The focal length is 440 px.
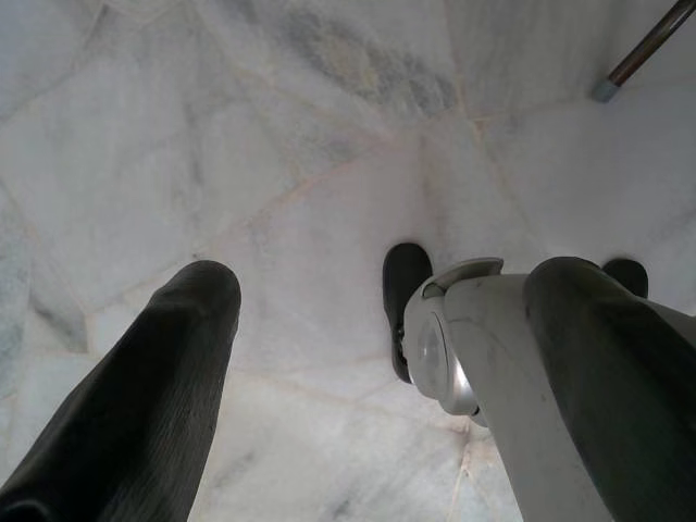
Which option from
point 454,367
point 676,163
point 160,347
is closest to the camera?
point 160,347

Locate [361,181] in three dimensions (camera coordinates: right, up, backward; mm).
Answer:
(13, 106, -592)

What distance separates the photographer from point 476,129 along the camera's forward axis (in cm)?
58.2

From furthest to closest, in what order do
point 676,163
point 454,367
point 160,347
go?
point 676,163 → point 454,367 → point 160,347

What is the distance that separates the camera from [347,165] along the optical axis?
0.592m

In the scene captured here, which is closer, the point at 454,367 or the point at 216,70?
the point at 454,367

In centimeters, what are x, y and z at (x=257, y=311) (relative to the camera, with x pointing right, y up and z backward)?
(-13.1, -7.2, -61.2)

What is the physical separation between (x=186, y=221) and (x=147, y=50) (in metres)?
0.237

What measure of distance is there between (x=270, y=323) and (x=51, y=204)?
0.352 meters

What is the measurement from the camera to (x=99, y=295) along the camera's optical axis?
622mm

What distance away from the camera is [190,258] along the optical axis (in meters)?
0.613

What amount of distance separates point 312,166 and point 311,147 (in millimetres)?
26

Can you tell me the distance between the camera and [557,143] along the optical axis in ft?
1.900

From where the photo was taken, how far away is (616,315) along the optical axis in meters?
0.075

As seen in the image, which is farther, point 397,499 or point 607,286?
point 397,499

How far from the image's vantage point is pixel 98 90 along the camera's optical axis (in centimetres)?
60.0

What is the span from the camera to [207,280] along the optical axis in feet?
0.293

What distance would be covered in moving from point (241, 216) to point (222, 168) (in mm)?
72

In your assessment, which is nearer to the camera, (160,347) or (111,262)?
(160,347)

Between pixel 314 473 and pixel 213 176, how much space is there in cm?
44.0

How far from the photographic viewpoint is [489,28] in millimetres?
573

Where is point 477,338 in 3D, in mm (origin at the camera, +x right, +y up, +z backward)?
(56, -35, -196)

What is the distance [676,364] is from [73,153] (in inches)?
28.23
